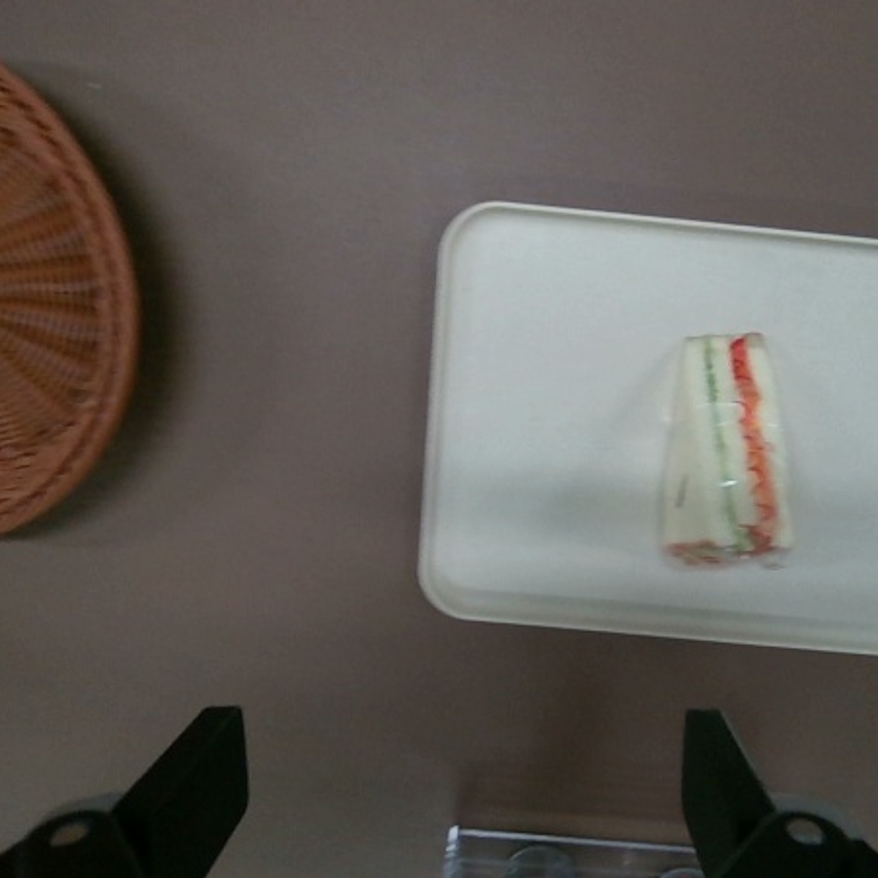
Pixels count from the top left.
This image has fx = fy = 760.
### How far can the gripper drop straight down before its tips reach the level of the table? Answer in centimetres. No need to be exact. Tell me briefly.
The tips are 33 cm up.

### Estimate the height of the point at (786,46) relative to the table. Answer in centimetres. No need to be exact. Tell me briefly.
It's 0 cm up.

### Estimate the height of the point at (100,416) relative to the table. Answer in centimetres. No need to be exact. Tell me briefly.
It's 5 cm up.

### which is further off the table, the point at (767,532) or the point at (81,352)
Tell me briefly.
It's the point at (767,532).

